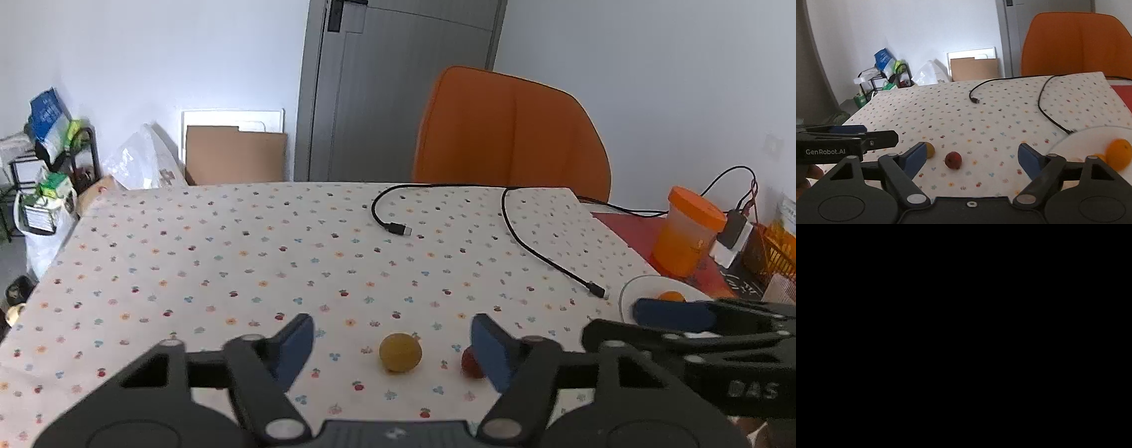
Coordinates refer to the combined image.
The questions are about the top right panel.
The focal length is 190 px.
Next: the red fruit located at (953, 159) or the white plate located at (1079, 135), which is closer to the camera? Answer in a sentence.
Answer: Between the white plate located at (1079, 135) and the red fruit located at (953, 159), the nearer to the camera turns out to be the white plate.
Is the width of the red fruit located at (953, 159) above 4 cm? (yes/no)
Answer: No.
